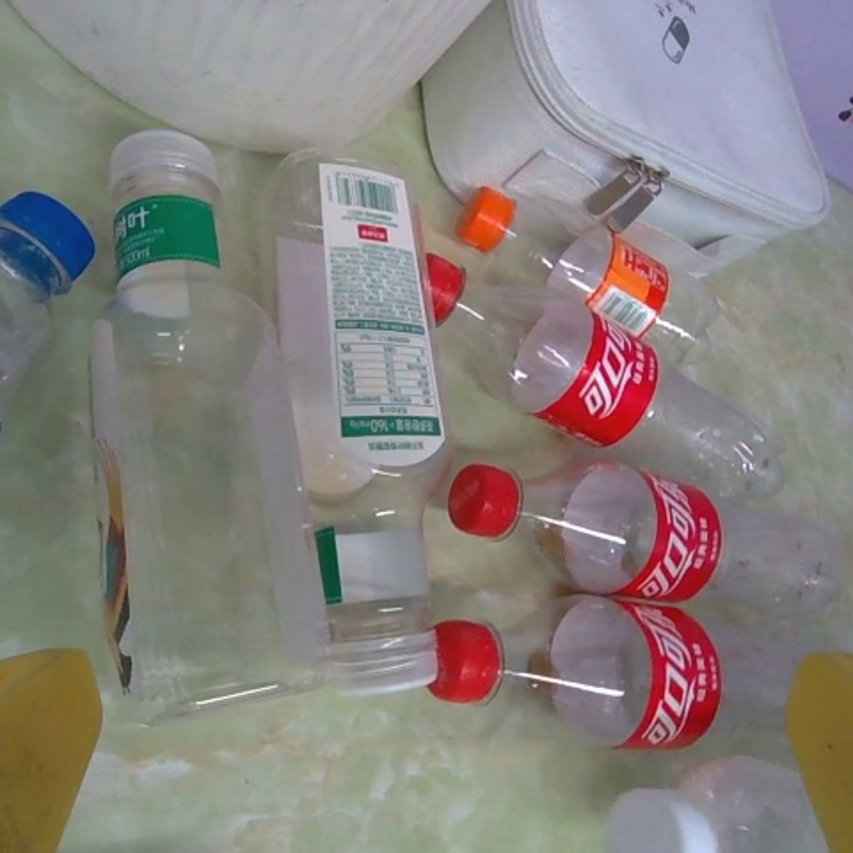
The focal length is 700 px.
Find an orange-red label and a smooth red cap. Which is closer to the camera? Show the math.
Orange-red label: at (633, 292), depth ≈ 36.7 cm
Smooth red cap: at (466, 644), depth ≈ 26.2 cm
Compare the depths: 26.2 < 36.7
Answer: smooth red cap
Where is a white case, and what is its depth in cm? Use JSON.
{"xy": [553, 89], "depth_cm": 32.4}
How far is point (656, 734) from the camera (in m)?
0.283
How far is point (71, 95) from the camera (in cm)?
28.8
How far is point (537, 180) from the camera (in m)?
0.367
